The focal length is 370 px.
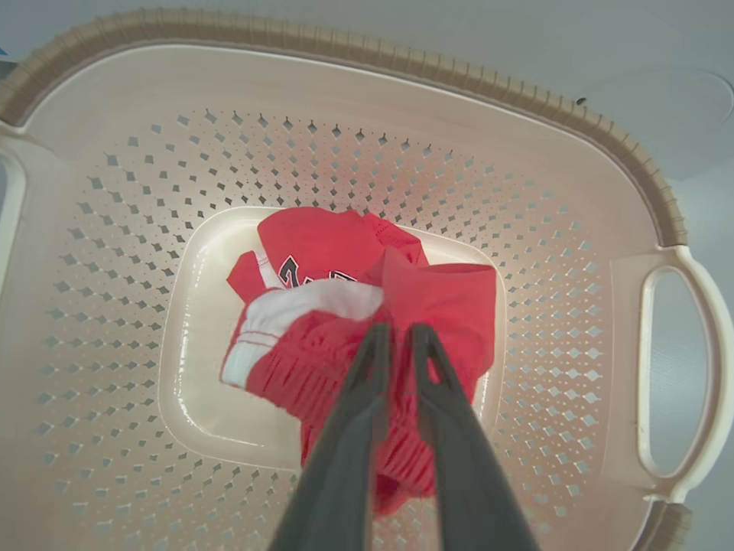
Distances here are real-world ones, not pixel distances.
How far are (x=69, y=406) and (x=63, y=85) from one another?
128 mm

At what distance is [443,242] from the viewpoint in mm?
239

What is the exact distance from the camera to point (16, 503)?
0.139 meters

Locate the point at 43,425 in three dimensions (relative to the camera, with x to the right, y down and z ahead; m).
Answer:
(-0.131, 0.061, 0.154)

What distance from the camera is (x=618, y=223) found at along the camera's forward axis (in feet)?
0.542

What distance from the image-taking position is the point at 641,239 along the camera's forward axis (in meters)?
0.159

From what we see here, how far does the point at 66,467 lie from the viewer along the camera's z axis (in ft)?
0.529

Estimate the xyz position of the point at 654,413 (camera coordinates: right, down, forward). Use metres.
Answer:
(0.240, 0.115, 0.284)

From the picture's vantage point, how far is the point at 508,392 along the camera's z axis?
232 millimetres

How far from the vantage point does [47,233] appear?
0.495 ft

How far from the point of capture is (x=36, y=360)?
14.9 centimetres

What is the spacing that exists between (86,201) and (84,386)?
0.082m

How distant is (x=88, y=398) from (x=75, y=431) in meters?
0.015

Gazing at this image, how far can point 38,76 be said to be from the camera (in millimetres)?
122

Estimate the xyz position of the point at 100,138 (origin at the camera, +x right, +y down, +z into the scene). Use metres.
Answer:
(-0.103, -0.053, 0.152)
